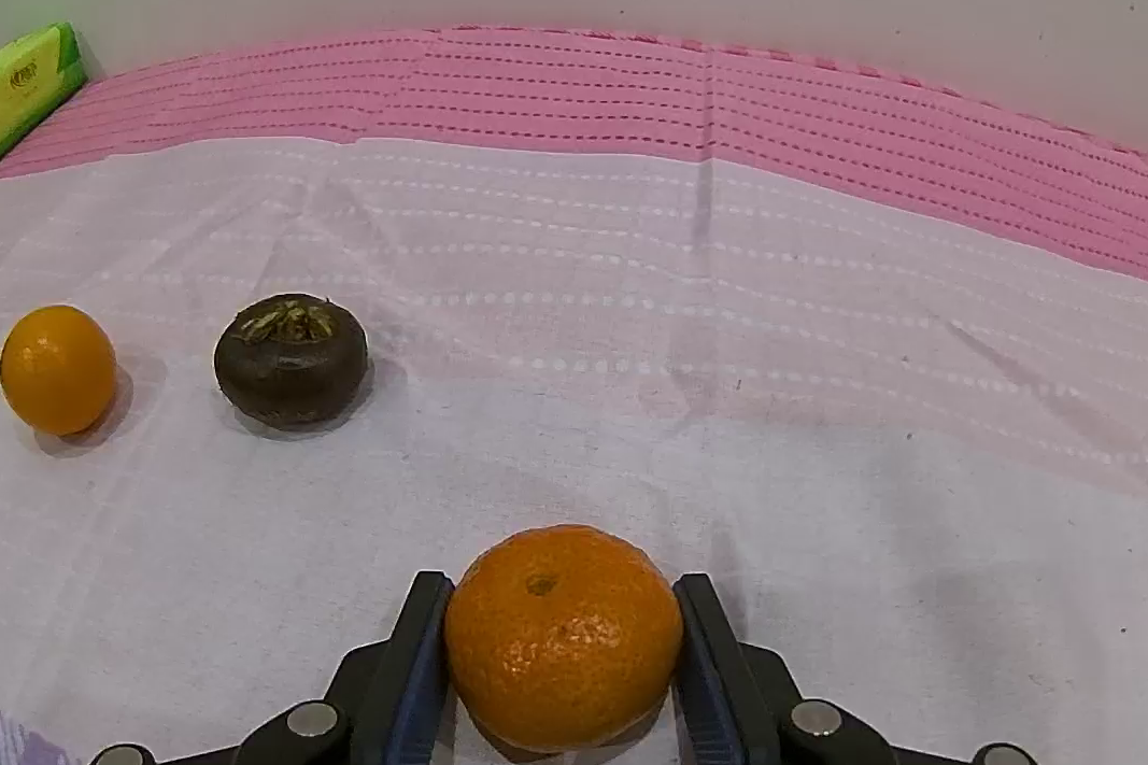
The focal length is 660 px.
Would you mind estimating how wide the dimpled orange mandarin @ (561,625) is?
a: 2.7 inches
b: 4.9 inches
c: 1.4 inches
c
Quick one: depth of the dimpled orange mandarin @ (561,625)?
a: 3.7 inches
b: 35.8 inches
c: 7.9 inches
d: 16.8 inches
a
